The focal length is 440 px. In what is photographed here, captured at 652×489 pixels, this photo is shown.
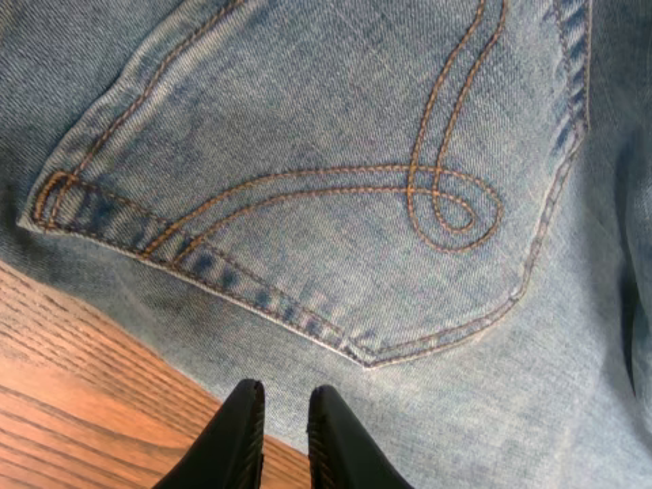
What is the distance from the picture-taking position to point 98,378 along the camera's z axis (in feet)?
0.51

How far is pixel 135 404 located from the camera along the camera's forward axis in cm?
16.4

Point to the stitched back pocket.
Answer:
(315, 204)

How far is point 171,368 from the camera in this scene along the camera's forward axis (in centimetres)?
16.4

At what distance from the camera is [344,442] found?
2.60 inches

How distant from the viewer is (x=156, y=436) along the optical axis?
0.570 feet

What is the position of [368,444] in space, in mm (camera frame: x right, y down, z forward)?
(6, 30, 66)

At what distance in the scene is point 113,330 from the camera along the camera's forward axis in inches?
5.88

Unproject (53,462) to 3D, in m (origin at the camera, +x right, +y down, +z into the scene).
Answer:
(-0.107, 0.086, 0.163)

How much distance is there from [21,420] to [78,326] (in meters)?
0.05

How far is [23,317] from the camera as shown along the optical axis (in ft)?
0.45

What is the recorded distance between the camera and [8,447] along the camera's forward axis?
0.507 ft
